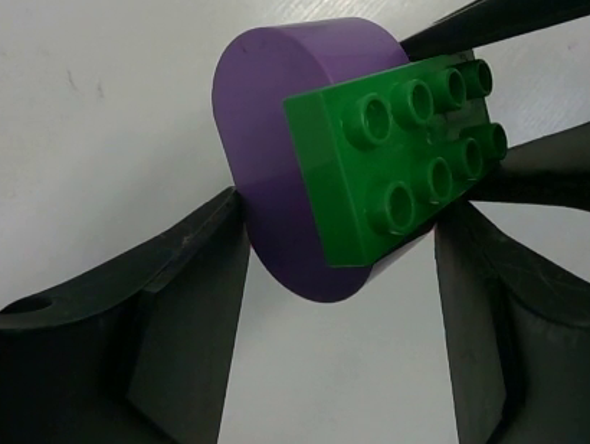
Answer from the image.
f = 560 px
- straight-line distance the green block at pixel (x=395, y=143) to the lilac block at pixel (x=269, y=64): 3.3 cm.
